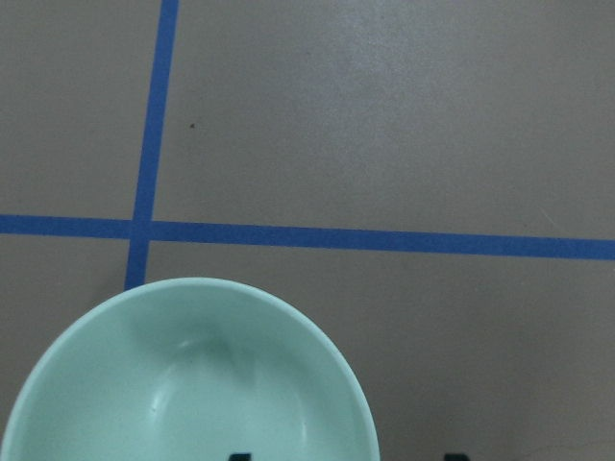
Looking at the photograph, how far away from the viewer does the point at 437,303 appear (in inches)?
8.43

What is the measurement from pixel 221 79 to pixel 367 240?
115 mm

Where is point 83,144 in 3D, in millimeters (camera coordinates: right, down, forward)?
(-118, -44, 232)

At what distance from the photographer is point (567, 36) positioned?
232 mm

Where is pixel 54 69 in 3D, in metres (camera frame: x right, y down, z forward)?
(-0.137, -0.086, 0.239)

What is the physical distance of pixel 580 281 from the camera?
0.214 m

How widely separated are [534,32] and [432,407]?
0.199m

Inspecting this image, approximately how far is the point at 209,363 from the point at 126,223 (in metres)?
0.083

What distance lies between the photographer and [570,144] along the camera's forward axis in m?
0.224

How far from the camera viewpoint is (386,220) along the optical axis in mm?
221

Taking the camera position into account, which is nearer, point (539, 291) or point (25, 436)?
point (25, 436)

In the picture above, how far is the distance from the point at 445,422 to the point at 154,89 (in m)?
0.221

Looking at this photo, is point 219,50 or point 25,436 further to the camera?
point 219,50

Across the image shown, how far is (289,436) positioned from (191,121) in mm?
163

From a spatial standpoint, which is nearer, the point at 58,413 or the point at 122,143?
the point at 58,413

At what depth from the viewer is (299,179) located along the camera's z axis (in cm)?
22.6

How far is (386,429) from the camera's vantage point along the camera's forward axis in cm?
20.6

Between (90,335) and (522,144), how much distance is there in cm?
21.7

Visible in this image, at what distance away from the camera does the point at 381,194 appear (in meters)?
0.223

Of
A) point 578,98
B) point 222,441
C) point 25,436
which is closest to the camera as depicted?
point 25,436

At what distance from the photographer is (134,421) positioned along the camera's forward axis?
20.1cm

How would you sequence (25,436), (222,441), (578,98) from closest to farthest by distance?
(25,436), (222,441), (578,98)

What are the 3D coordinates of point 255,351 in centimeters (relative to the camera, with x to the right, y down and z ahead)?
(-2.4, 5.6, 20.2)
